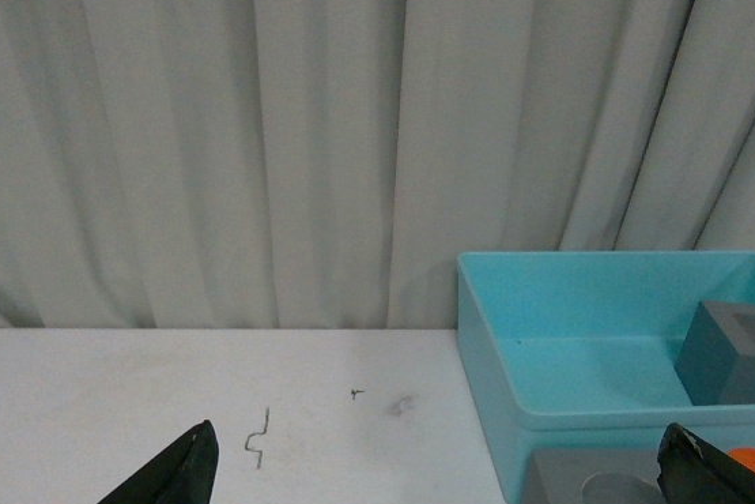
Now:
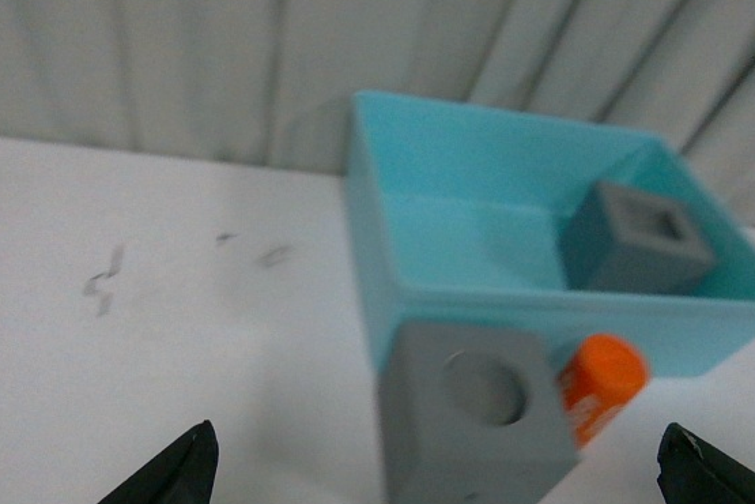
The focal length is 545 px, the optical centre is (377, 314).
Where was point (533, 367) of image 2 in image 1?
hidden
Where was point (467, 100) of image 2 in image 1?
[559, 247]
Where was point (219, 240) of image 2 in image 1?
[351, 395]
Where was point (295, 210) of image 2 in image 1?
[415, 362]
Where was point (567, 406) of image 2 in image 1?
out of view
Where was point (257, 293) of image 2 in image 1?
[390, 439]
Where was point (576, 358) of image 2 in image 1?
hidden
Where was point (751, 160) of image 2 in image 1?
out of view
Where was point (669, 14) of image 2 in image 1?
[737, 148]
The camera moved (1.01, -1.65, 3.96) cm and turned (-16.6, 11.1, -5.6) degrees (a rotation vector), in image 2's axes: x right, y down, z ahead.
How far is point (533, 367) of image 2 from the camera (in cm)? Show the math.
Match in image 1: hidden, so can't triangulate
Estimated depth: about 32.2 cm
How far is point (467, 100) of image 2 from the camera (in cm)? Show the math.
Match in image 1: (559, 247)
Lens distortion: small
Corrected for the turn = (559, 247) rotated by (16.6, -11.1, 5.6) degrees = (470, 97)
Shift in x = 470 - 467 = 3 px, too small to triangulate
Estimated depth: about 49.0 cm
